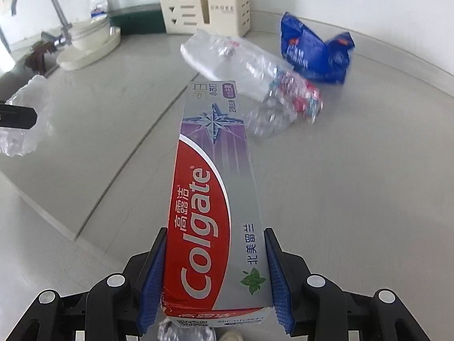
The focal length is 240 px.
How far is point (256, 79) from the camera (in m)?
0.37
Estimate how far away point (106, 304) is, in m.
0.06
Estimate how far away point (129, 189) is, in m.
0.29
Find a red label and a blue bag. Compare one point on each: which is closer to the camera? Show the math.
Red label: pixel (198, 236), depth: about 10.6 cm
Blue bag: pixel (323, 61), depth: about 30.9 cm
Compare the depths: 10.6 < 30.9
Closer to the camera: red label
